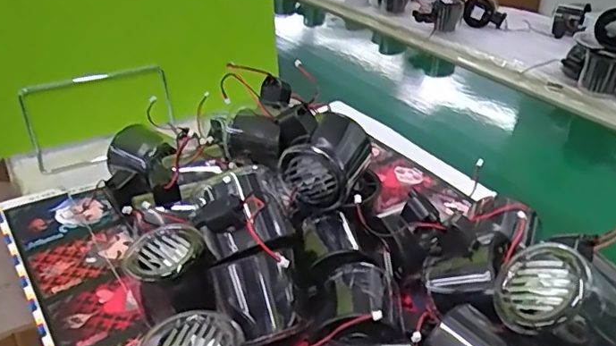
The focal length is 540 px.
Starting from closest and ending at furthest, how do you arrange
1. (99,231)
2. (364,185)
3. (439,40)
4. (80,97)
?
(364,185), (99,231), (80,97), (439,40)

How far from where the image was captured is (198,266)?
35.4 cm

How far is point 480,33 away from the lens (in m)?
0.984

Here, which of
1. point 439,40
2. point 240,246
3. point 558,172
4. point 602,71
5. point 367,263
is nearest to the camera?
point 240,246

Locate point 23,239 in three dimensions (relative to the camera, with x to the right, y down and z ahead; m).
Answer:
(-0.243, 0.057, 0.474)

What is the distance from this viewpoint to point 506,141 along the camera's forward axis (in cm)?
127.6

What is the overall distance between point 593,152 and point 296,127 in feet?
1.862

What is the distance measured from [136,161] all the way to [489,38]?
0.721m

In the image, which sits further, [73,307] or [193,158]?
[193,158]

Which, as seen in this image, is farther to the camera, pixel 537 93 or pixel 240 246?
pixel 537 93

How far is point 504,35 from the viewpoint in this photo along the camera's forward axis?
3.230ft

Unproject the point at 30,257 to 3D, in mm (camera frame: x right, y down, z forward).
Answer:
(-227, 69, 454)

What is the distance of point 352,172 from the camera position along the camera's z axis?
1.307 feet

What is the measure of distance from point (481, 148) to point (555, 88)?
56.2 centimetres

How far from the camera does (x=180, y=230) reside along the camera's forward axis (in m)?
0.385

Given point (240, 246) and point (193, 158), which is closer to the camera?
point (240, 246)

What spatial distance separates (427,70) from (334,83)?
0.202m

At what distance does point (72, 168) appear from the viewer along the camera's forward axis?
0.580m

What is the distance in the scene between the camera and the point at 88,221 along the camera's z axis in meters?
0.494

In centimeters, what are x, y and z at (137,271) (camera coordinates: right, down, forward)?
(-11.1, 6.4, 35.7)

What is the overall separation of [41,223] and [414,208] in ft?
1.075

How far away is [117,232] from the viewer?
47.9 cm

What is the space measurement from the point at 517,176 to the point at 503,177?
3.6 centimetres
